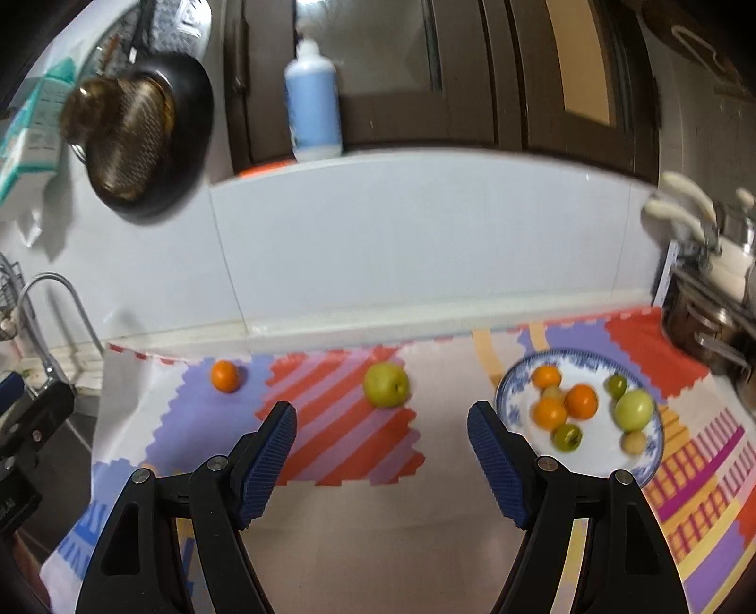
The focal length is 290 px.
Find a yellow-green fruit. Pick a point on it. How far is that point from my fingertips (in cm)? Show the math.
Where the fingertips would meet: at (384, 405), depth ≈ 12.9 cm
Yellow-green fruit: at (387, 382), depth ≈ 28.4 cm
Forward = object depth - fingertip depth = 28.4 - 12.9 = 15.5 cm
Right of the fingertips ≈ 0.4 cm
Down from the fingertips ≈ 2.0 cm
Straight-line distance = sqrt(forward^2 + right^2 + down^2) = sqrt(15.5^2 + 0.4^2 + 2.0^2) = 15.6 cm
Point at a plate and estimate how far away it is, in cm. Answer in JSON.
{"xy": [599, 455], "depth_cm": 20.9}
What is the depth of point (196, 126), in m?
0.210
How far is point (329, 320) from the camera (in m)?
0.375
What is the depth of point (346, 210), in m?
0.304
